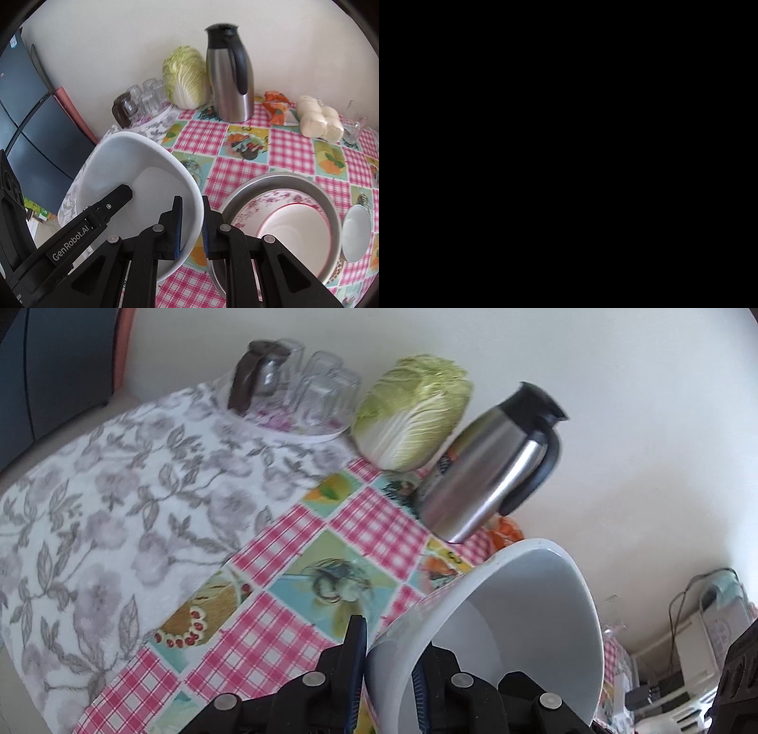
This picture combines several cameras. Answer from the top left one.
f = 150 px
Q: For my depth test, please say which of the metal basin at pixel x=280, y=180 and pixel x=251, y=147 is the farther object.
Options: the metal basin at pixel x=280, y=180 | pixel x=251, y=147
A: pixel x=251, y=147
Q: For my depth test, please say which of pixel x=115, y=108 and pixel x=114, y=68 is the farther object.
Options: pixel x=114, y=68 | pixel x=115, y=108
A: pixel x=114, y=68
Q: For my depth test, please say which of pixel x=169, y=256 and pixel x=193, y=161 is the farther object.
Options: pixel x=169, y=256 | pixel x=193, y=161
A: pixel x=193, y=161
Q: For my depth test, please say which of pixel x=143, y=104 and pixel x=82, y=120 is the farther object.
Options: pixel x=143, y=104 | pixel x=82, y=120
A: pixel x=82, y=120
Q: If you measured straight from the metal basin at pixel x=280, y=180 to pixel x=115, y=108 with a ruler, what would you get?
Options: 7 inches | 12 inches | 37 inches | 21 inches
A: 21 inches
Q: Straight-line distance, pixel x=169, y=256 to pixel x=193, y=161?
Options: 24 inches | 12 inches
A: 12 inches
